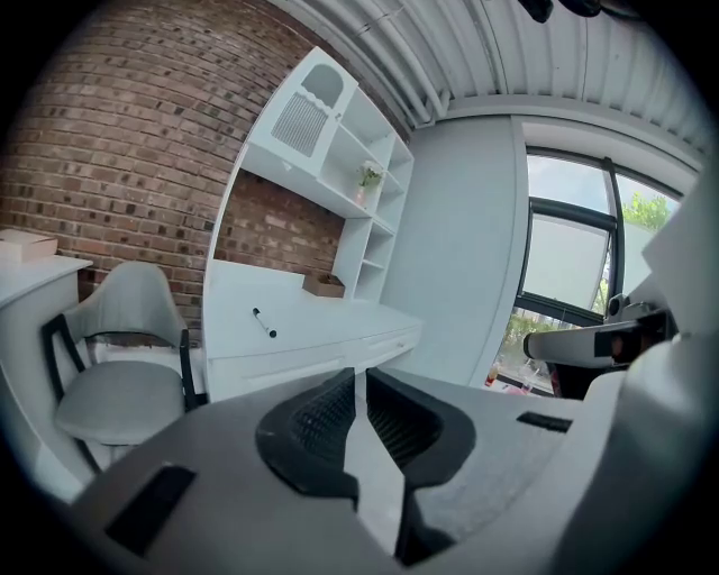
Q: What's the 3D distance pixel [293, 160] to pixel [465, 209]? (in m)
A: 1.239 meters
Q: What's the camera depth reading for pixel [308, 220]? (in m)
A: 0.981 meters
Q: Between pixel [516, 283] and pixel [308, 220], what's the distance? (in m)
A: 1.419 meters
